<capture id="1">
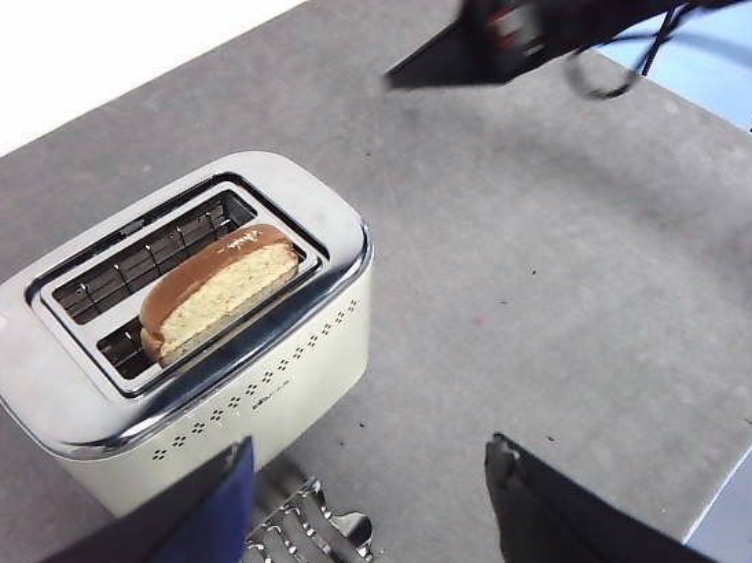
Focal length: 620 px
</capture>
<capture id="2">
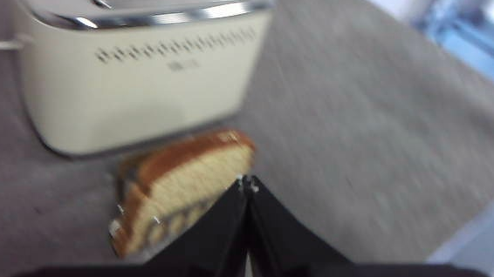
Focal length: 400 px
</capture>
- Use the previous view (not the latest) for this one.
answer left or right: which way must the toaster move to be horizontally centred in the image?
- Right.
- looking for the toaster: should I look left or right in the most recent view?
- Left.
